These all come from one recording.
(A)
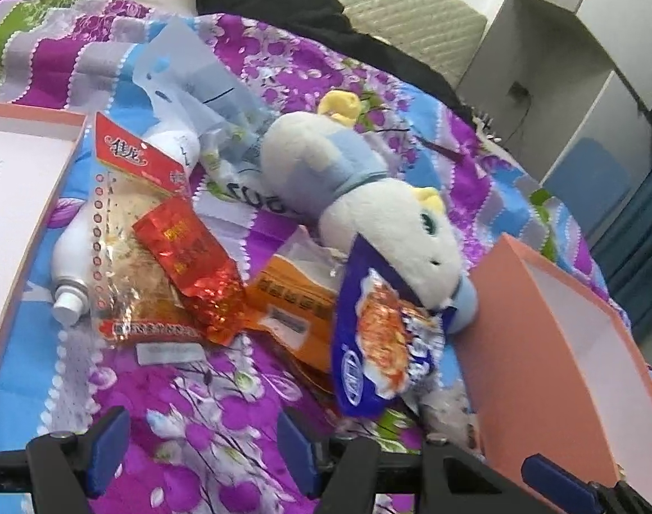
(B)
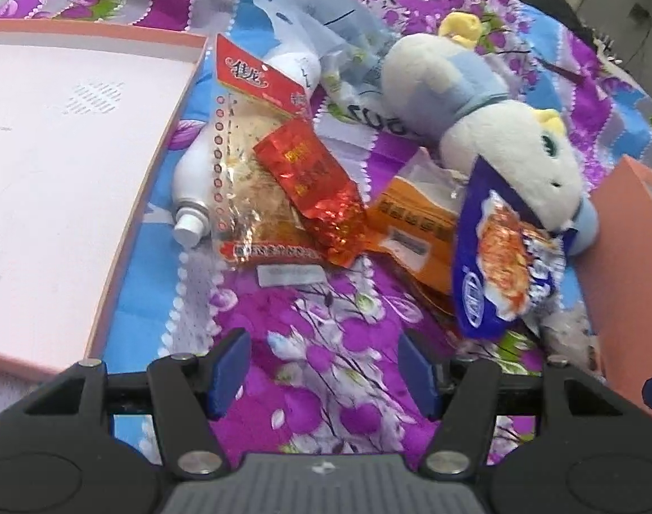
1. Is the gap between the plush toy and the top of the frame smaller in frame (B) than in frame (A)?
yes
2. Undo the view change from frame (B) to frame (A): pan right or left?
left
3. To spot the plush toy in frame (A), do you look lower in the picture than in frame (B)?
yes
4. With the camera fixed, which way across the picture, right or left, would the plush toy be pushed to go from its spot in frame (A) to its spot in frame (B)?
right
